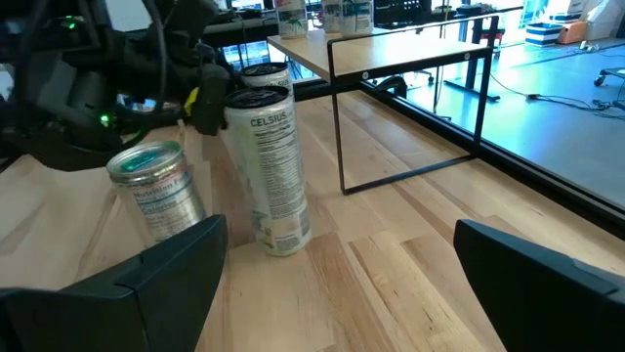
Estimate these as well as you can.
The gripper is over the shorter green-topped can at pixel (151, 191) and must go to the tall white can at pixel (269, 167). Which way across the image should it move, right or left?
right
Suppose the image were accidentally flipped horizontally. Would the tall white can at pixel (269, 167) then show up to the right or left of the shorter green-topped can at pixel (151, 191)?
left
